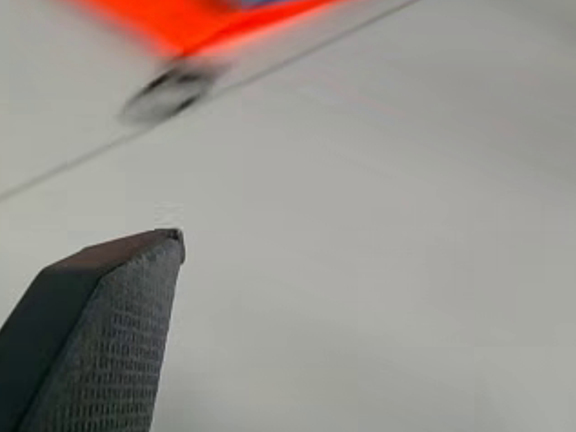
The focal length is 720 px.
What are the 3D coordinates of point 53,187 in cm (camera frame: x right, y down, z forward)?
(-7.8, -1.0, 24.7)

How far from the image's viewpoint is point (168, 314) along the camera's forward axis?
100 mm

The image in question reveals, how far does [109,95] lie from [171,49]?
0.134 feet

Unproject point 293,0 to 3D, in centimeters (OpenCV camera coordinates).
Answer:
(0.3, -10.2, 34.0)

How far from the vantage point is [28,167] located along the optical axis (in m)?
0.26

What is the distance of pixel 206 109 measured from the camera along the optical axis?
0.921 feet

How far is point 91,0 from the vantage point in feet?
1.14

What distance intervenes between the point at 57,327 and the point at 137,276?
17 millimetres

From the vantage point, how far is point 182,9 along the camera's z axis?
34.0cm

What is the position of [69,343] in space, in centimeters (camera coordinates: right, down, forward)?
(-2.0, 1.2, 7.0)

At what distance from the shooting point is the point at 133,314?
0.283 ft

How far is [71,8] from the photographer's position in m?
0.34

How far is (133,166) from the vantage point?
256mm

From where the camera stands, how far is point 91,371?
0.07 m
